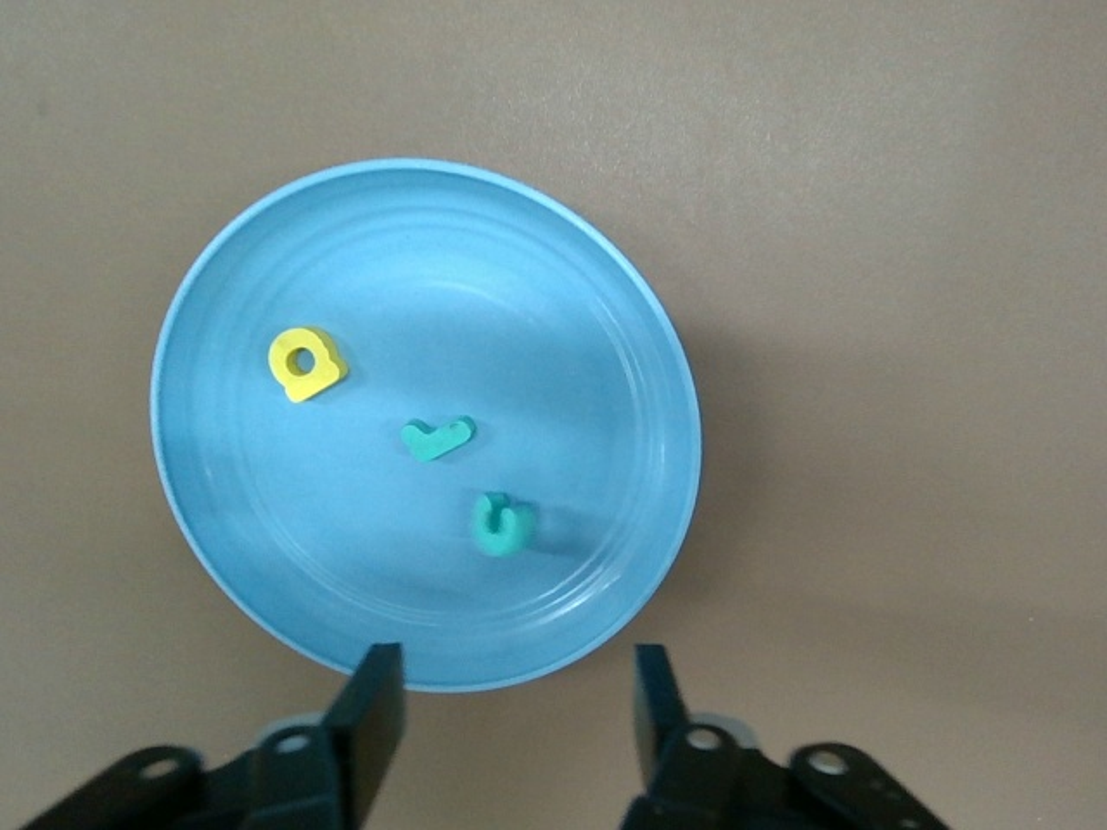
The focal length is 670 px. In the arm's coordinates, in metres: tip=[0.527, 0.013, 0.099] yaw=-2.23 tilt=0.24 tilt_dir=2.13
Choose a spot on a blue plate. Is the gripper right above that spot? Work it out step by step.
Blue plate: pixel (348, 573)
Where the gripper would land: (553, 501)
Gap right in the image ≈ -0.085 m
Gap up in the image ≈ -0.032 m
Image right, in the arm's axes = (cos(yaw), sin(yaw)) = (cos(-2.23), sin(-2.23)) = (-0.612, -0.790)
Image up, in the arm's axes = (-sin(yaw), cos(yaw)) = (0.790, -0.612)
Move = gap right * image right + gap up * image up = -0.085 * (-0.612, -0.790) + (-0.032) * (0.790, -0.612) = (0.027, 0.087) m
New position = tip + move = (0.527, 0.013) + (0.027, 0.087) = (0.554, 0.100) m
Length of the move = sqrt(0.027^2 + 0.087^2) = 0.091 m
Lined up (within 0.02 m)? 0.091 >= 0.02, so no
